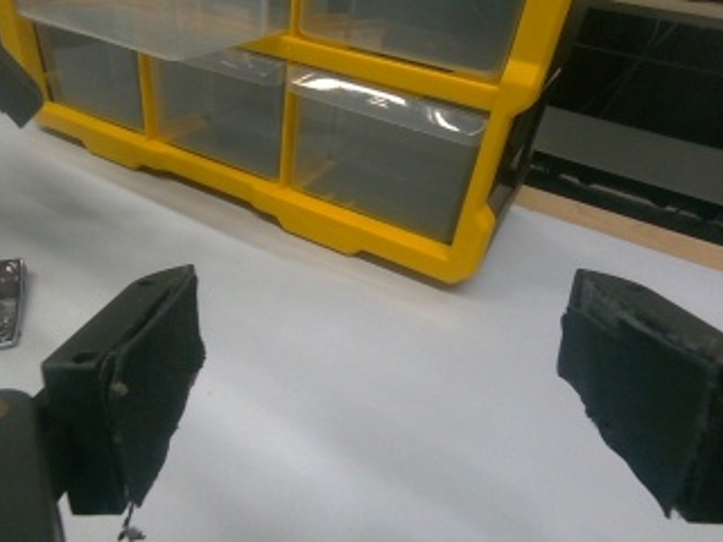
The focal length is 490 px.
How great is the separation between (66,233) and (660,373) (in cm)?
31.7

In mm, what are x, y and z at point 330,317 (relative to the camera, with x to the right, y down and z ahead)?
(-17, 25, 266)

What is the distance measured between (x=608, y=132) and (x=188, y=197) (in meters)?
1.839

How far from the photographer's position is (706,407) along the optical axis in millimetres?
69

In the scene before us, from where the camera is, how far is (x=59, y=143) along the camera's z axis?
1.283ft

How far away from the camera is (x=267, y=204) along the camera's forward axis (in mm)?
325

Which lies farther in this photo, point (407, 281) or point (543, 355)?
point (407, 281)

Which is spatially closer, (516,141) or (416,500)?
(416,500)

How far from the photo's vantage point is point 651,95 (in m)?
1.701

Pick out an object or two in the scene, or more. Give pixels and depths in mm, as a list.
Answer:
- clipper (10,301): 229 mm
- yellow organizer (385,226): 305 mm

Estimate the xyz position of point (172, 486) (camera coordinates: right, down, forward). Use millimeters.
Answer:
(-70, 80, 177)

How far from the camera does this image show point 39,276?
10.15 inches

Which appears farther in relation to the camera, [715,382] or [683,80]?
[683,80]

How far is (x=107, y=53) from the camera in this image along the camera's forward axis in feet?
1.126

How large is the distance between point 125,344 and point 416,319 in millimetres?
218

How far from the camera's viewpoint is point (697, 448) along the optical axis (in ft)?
0.232

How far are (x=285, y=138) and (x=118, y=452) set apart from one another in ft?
0.866

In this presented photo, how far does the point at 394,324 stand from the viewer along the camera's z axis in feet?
0.883
